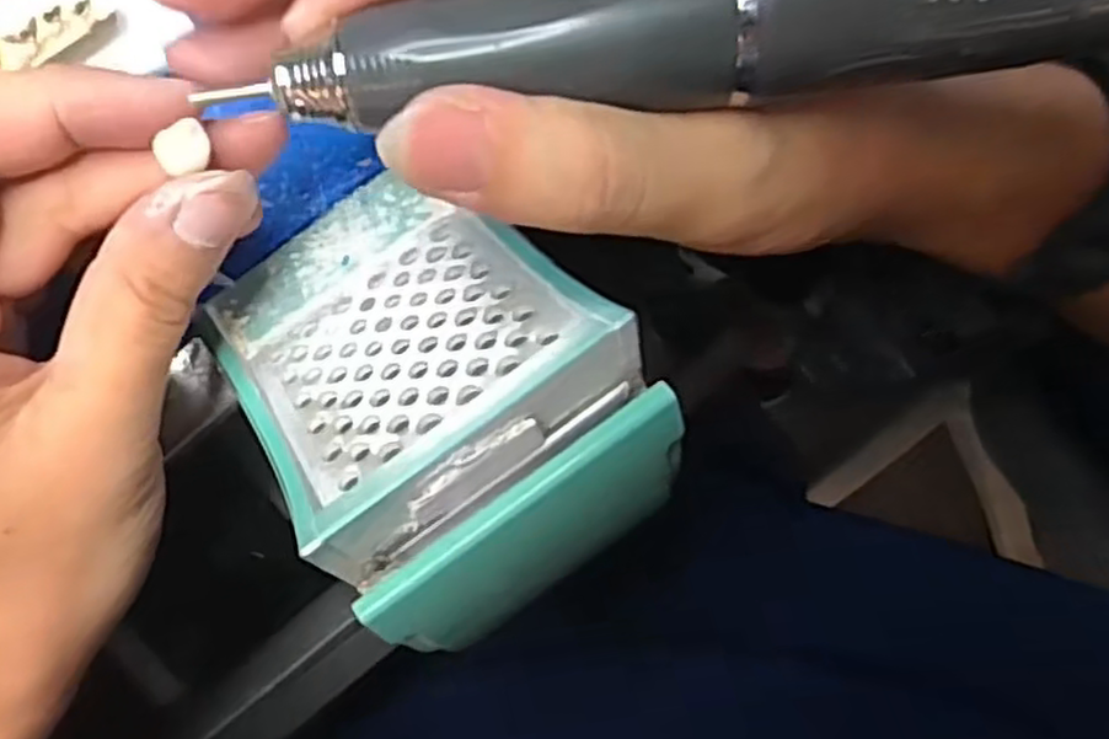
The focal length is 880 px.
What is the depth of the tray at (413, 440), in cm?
20.4
